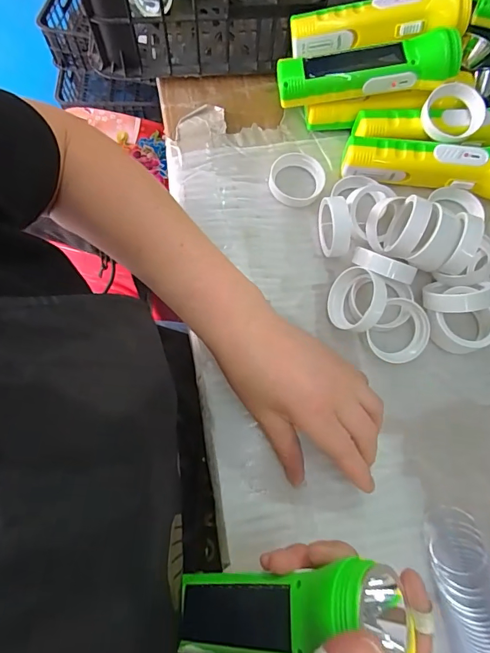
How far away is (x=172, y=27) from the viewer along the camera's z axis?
45.3cm

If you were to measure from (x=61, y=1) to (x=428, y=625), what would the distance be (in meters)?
1.487

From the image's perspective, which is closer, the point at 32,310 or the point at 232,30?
the point at 32,310

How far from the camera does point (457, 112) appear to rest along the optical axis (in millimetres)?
380

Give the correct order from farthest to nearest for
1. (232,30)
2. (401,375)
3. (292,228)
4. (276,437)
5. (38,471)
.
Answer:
(232,30)
(292,228)
(401,375)
(276,437)
(38,471)

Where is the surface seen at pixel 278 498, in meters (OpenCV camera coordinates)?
(0.025, 0.127, 0.336)

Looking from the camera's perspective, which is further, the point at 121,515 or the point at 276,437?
the point at 276,437

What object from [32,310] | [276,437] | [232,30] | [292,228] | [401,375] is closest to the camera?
[32,310]

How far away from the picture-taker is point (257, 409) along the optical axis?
0.311 metres

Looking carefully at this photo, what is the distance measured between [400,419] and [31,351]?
281mm

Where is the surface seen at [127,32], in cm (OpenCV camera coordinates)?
(-11.5, -28.9, 39.1)

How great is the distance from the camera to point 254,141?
0.425 metres

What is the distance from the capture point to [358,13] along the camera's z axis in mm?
363

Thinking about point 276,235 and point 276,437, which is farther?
point 276,235

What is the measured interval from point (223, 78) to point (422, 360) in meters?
0.353

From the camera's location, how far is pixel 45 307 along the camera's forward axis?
0.198 meters

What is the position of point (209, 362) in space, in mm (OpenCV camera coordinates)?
(-30, 29, 363)

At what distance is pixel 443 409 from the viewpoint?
13.94 inches

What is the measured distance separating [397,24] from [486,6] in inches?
6.59

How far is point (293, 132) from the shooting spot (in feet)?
1.411

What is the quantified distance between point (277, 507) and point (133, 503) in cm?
14.9

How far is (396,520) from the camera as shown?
1.084 feet

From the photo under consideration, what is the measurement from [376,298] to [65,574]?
0.889ft
